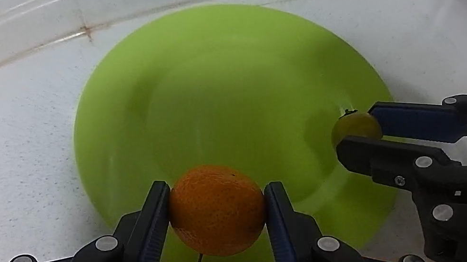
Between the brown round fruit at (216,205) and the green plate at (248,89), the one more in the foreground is the brown round fruit.
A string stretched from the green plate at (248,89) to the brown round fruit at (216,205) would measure 0.122 m.
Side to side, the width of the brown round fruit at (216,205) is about 0.035 m.
